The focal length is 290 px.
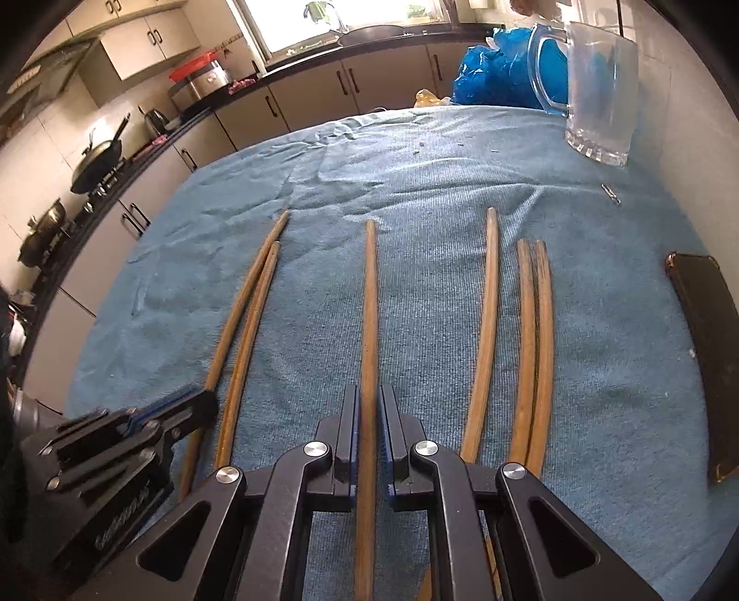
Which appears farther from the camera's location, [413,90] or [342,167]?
[413,90]

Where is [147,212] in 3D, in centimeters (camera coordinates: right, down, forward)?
(-86.3, -42.0, 82.0)

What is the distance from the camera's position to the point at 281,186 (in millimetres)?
264

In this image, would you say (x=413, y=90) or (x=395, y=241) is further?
(x=413, y=90)

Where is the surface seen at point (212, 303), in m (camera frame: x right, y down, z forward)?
(-0.117, -0.012, 0.197)

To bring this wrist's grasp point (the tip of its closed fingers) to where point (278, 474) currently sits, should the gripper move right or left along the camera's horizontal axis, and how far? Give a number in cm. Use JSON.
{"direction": "left", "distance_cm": 2.5}

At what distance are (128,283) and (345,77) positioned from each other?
1211 mm

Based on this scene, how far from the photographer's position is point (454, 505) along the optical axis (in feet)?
0.184

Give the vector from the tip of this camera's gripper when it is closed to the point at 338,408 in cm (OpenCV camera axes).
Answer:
(-1.3, 0.7, 0.2)

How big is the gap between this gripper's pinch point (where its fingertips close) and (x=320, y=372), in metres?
0.029

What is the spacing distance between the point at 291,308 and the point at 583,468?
0.596 ft

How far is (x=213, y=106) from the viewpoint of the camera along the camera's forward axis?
3.350 feet

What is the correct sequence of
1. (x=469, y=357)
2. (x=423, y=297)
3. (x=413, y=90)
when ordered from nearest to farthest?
(x=469, y=357), (x=423, y=297), (x=413, y=90)

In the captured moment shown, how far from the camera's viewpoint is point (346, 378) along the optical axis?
139mm

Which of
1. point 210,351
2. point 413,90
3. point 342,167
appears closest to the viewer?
point 210,351

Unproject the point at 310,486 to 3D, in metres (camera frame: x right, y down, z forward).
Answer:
(-0.015, 0.047, 0.069)

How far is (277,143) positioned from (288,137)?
1.9cm

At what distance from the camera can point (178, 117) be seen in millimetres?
1043

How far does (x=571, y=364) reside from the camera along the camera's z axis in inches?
4.32

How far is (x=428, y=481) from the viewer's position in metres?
0.070

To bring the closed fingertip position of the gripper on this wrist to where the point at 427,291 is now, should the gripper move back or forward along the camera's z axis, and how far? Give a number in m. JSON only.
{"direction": "forward", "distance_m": 0.023}

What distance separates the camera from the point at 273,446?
12.9 cm

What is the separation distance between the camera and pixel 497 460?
0.329 feet

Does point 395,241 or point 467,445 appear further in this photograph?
point 395,241

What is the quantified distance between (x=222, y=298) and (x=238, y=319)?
0.103ft

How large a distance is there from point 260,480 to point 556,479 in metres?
0.117

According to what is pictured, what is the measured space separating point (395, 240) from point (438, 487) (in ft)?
0.490
